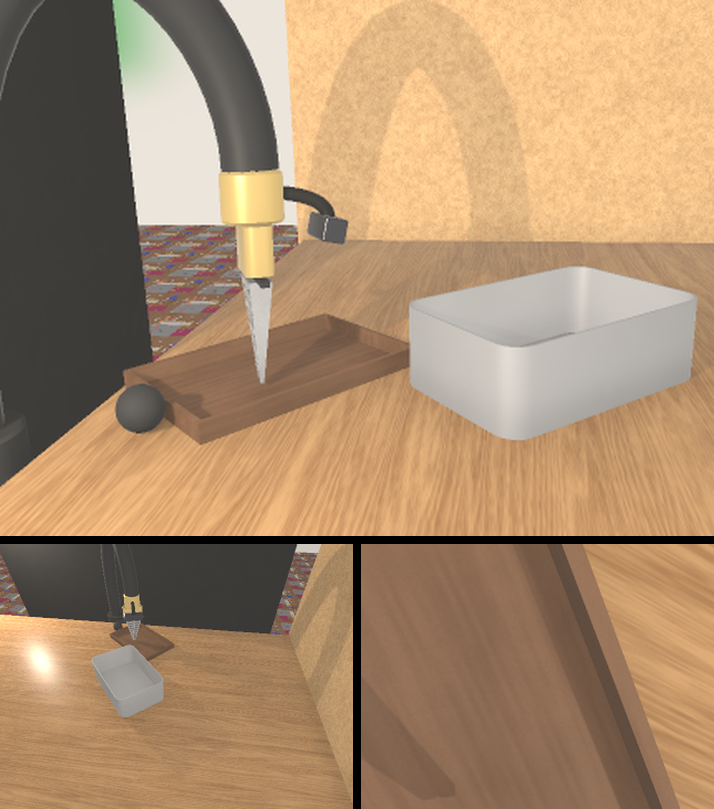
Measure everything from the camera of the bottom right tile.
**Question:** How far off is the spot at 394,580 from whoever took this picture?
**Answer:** approximately 134mm

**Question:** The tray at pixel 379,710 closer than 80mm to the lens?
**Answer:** no

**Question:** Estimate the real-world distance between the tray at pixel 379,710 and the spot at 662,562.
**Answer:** approximately 97mm

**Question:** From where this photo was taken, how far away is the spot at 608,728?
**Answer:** approximately 153mm

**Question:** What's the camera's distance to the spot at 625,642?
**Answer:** approximately 152mm

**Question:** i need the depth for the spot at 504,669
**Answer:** approximately 144mm

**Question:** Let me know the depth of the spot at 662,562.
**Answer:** approximately 149mm

